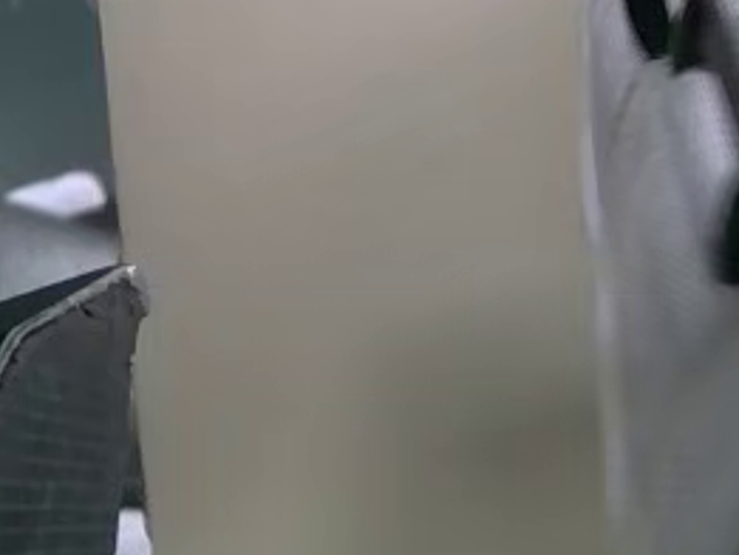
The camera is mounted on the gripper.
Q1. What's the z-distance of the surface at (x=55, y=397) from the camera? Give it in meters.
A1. 0.085 meters

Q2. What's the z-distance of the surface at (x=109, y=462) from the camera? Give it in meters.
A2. 0.095 meters

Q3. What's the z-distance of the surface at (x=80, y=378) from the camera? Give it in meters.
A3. 0.091 meters

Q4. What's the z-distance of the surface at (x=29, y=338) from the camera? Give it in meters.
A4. 0.082 meters

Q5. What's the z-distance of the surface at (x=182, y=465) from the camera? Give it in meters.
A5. 0.181 meters

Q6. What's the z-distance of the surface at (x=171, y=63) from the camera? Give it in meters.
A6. 0.218 meters

